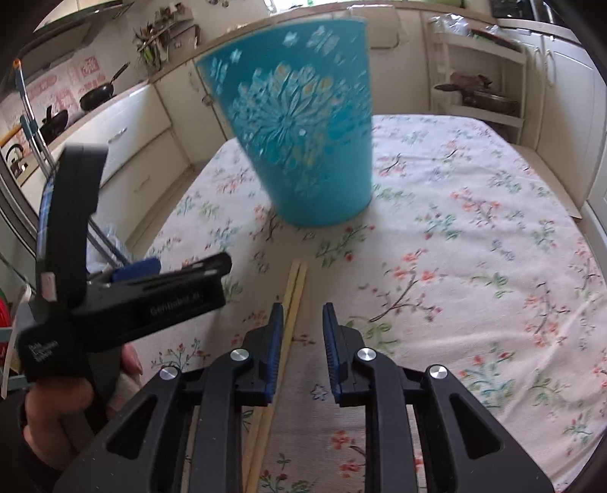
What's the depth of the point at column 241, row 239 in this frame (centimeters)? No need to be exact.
21 cm
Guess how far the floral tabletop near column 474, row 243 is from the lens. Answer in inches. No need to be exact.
6 in
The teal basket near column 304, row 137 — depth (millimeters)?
131 mm
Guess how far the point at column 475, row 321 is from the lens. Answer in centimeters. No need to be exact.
11 cm
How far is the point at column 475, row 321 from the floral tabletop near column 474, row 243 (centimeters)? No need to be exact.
7 cm
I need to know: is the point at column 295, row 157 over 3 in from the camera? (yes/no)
Yes
